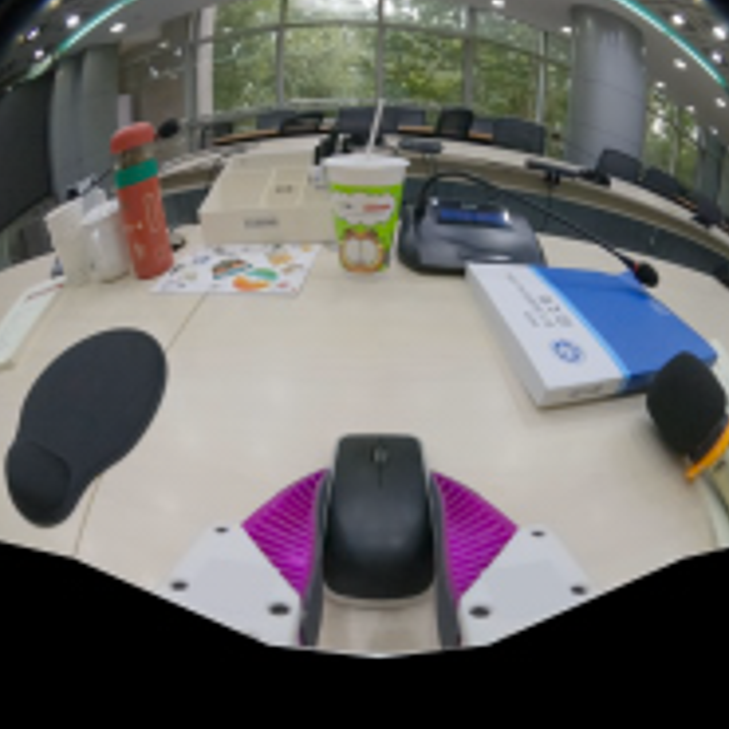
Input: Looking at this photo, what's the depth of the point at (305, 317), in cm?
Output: 33.5 cm.
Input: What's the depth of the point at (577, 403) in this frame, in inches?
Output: 9.8 in.
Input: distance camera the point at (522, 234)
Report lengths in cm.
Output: 41.7 cm.
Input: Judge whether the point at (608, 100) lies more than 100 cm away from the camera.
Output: Yes.
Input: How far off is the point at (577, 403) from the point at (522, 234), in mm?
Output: 275 mm.
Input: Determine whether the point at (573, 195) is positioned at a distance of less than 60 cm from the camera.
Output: No.
